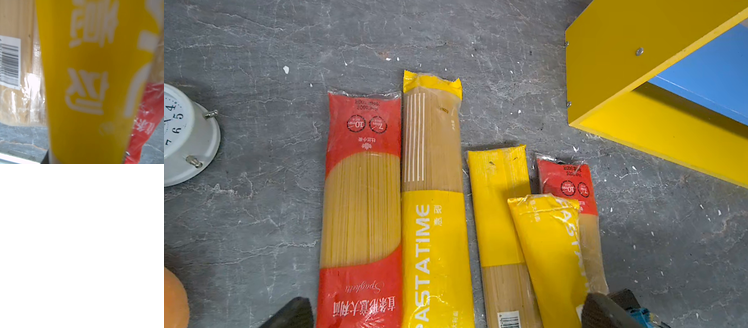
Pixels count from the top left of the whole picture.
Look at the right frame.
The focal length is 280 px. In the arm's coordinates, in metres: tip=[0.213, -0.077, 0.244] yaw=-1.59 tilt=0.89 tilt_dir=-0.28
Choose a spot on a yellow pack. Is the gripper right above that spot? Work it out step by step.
Yellow pack: pixel (551, 264)
Going straight down, the gripper lands at: (382, 291)
Error right in the picture ≈ 0.190 m
Error up in the picture ≈ 0.023 m
Picture right, in the arm's axes = (cos(yaw), sin(yaw)) = (cos(-1.59), sin(-1.59)) = (-0.019, -1.000)
Picture up, in the arm's axes = (-sin(yaw), cos(yaw)) = (1.000, -0.019)
Move = error right · picture right + error up · picture up = 0.190 · (-0.019, -1.000) + 0.023 · (1.000, -0.019) = (0.019, -0.190) m
New position = tip + move = (0.213, -0.077) + (0.019, -0.190) = (0.232, -0.267) m
Length of the move = √(0.019² + (-0.190)²) = 0.191 m
Lined up (within 0.02 m)? 0.191 ≥ 0.02, so no
